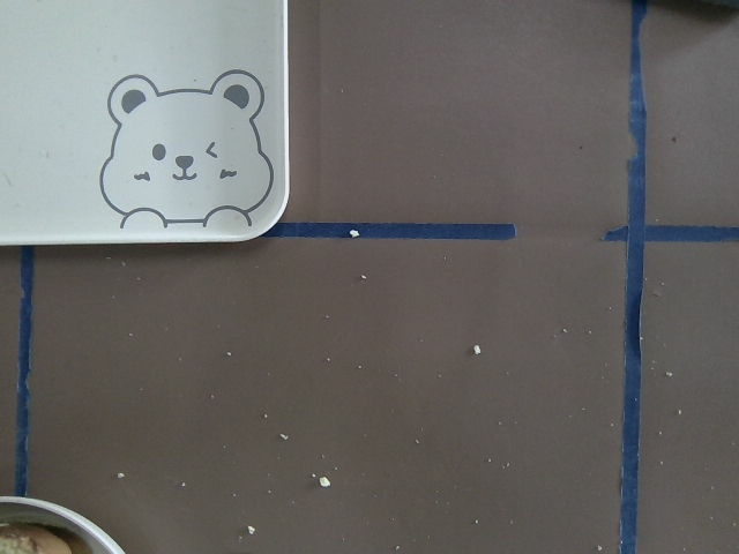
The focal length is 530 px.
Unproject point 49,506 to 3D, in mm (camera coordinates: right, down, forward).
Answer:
(-200, 143, 330)

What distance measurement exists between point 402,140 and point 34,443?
1.045ft

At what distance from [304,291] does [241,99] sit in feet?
0.430

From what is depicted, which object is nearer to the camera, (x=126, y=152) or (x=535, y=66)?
(x=535, y=66)

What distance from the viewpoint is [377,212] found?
1.114ft

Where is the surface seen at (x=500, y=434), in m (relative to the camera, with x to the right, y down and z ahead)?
(0.081, 0.099, 0.332)

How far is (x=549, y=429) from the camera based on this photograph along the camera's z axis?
12.96 inches

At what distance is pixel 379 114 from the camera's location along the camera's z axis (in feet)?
1.115

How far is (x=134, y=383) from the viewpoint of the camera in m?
0.353

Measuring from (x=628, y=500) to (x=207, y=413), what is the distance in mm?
269

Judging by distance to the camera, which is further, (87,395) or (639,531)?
(87,395)

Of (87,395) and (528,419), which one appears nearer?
(528,419)

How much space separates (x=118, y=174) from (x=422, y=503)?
290 millimetres

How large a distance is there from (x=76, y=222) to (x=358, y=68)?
21.2cm

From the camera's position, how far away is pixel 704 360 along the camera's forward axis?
32.1 cm

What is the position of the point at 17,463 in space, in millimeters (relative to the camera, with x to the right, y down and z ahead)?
(-239, 128, 360)

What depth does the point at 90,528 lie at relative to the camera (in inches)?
12.88

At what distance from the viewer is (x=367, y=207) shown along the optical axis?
0.340 metres

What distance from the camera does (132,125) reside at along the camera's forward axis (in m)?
0.353

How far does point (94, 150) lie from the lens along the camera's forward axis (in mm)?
355

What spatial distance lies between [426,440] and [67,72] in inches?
13.34
